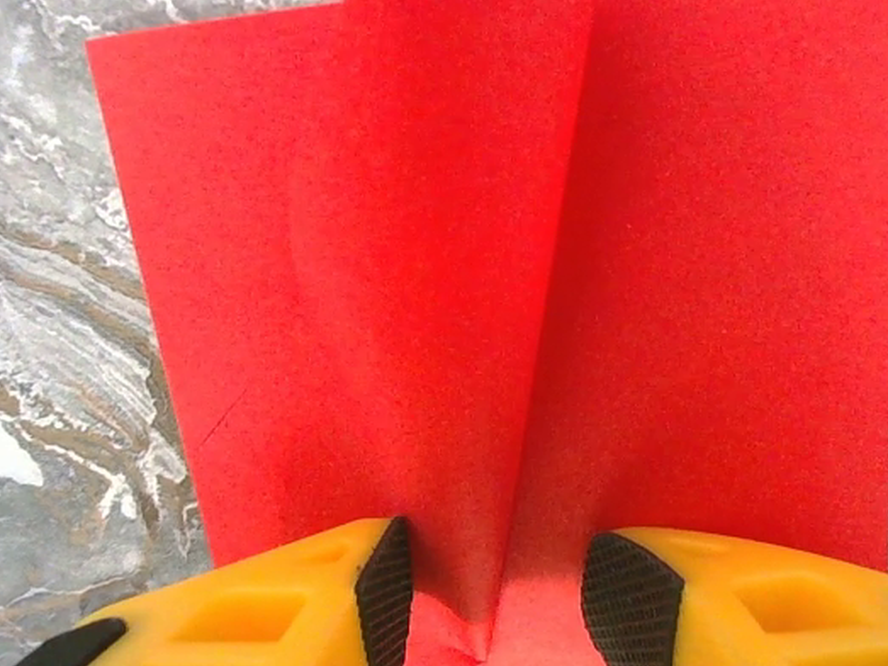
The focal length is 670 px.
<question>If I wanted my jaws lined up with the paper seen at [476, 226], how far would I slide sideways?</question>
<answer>0.2 inches to the left</answer>
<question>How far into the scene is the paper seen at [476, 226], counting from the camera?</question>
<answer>About 2.7 inches</answer>
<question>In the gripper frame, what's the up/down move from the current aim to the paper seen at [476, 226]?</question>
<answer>1.9 inches up</answer>
